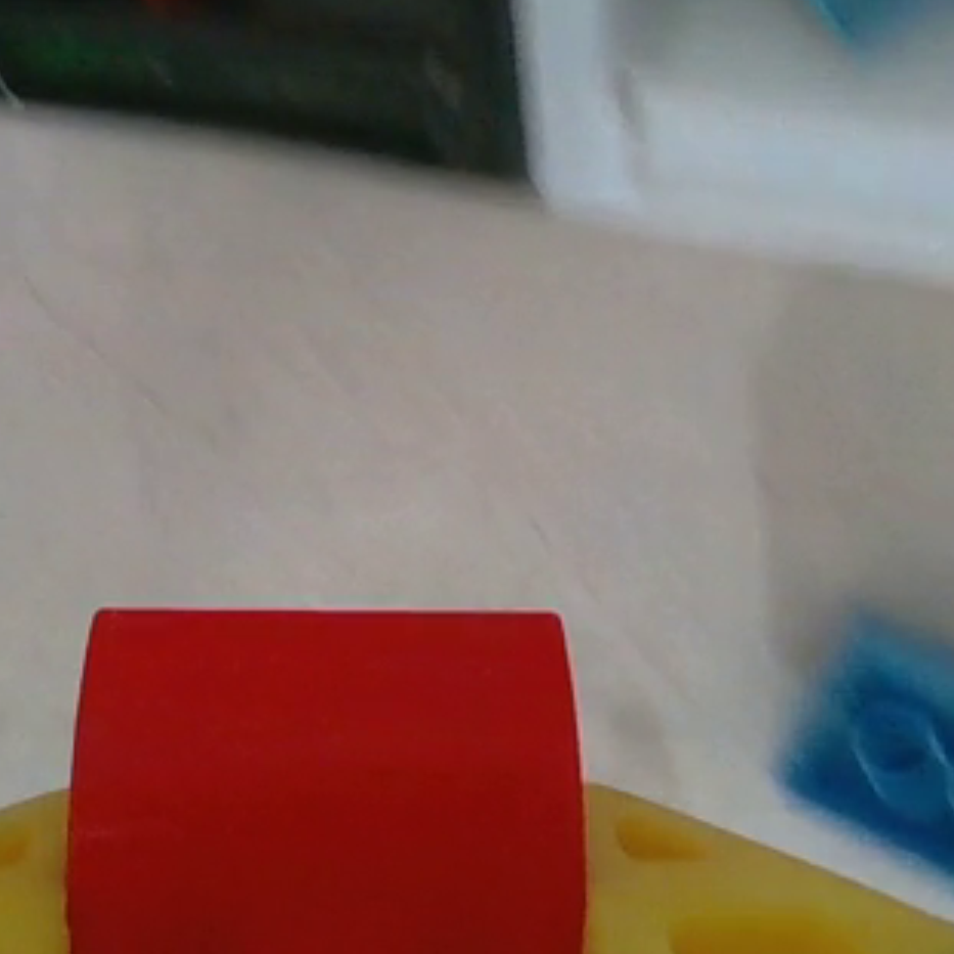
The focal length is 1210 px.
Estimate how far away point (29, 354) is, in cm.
28.0
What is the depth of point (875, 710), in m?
0.199
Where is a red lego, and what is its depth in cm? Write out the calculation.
Position in the image: (329, 805)
Opposite edges: (65, 874), (584, 874)
Size in the image = 584 − 65 = 519 px
True size ≈ 3.2 cm
Distance from the camera = focal length × true size ÷ size in the image = 1210 × 3.2 ÷ 519 = 7.5 cm
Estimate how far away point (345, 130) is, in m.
0.204
